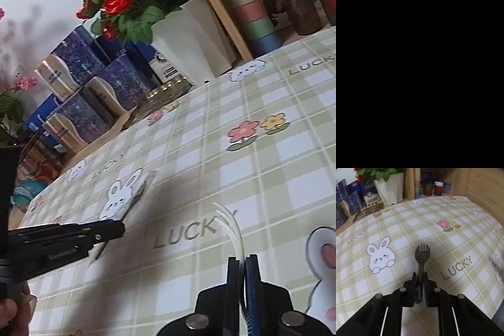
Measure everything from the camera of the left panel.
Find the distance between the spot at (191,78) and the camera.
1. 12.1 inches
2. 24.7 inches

2.

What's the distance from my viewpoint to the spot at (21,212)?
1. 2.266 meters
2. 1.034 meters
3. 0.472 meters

2.

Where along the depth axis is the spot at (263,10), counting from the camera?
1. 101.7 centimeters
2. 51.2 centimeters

2.

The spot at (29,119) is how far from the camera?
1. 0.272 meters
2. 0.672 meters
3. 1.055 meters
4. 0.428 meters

3.

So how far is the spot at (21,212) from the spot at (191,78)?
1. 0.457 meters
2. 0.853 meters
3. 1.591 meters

2.

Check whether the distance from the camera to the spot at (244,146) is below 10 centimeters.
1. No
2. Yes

1.

